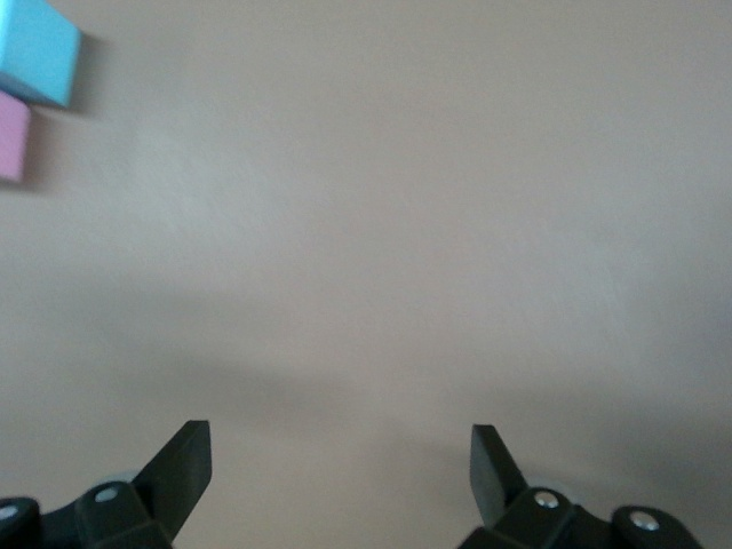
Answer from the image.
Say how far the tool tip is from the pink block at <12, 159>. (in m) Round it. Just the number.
0.35

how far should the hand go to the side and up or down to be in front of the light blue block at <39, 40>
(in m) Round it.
0.23 left and 0.22 up

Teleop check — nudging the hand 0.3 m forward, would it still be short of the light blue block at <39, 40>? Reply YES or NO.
NO.

